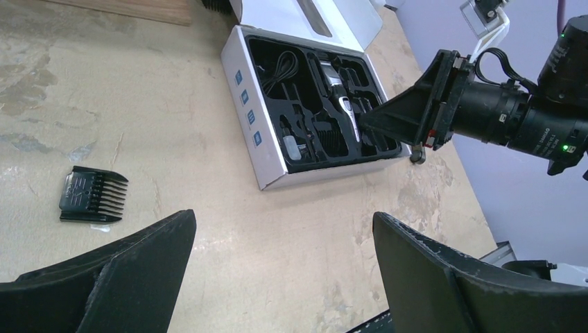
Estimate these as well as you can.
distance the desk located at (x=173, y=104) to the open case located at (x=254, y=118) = 3.8 inches
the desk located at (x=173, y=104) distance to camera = 13.9 inches
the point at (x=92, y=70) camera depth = 12.4 inches
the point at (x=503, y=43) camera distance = 27.3 inches
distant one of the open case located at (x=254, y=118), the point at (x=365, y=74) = The point at (x=365, y=74)
